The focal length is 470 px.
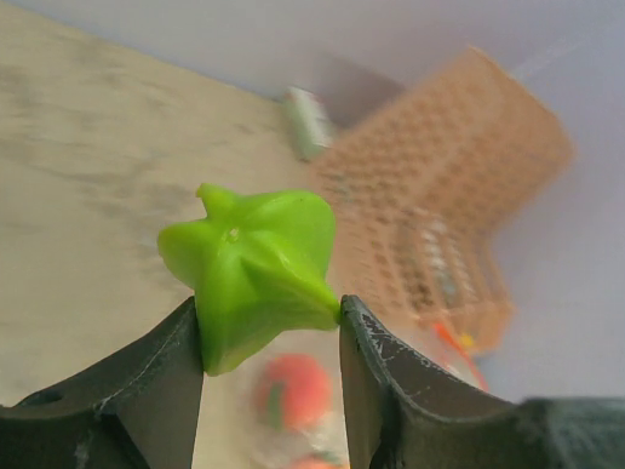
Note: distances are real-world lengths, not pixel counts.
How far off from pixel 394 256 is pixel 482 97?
20.7cm

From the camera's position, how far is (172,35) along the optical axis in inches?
21.44

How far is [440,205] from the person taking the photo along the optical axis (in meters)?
0.632

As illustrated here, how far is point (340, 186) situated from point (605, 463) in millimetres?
617

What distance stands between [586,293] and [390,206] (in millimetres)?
389

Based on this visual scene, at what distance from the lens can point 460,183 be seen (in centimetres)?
61.4

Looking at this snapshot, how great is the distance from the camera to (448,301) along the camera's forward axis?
693 mm

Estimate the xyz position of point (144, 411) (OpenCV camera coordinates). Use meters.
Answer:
(-0.030, 0.032, 0.084)

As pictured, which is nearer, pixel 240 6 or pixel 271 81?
pixel 240 6

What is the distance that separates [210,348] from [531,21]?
78.0cm

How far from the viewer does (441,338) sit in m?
0.616

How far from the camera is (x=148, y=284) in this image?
16.60 inches

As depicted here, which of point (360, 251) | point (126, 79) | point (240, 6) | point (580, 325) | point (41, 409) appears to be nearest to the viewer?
point (41, 409)

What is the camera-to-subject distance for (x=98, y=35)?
49.6cm

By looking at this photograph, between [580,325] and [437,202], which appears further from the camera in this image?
[580,325]

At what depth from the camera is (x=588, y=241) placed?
2.452 ft

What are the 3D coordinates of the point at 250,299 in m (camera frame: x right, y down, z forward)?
(-0.016, 0.017, 0.122)

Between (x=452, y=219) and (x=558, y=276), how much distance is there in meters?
0.221

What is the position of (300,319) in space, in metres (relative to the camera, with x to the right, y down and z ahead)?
(-0.003, 0.023, 0.128)

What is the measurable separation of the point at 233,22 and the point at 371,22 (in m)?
0.190

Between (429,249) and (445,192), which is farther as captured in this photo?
(429,249)

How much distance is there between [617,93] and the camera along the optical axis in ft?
2.408

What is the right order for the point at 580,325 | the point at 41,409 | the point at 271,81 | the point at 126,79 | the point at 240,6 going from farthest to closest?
the point at 580,325, the point at 271,81, the point at 240,6, the point at 126,79, the point at 41,409
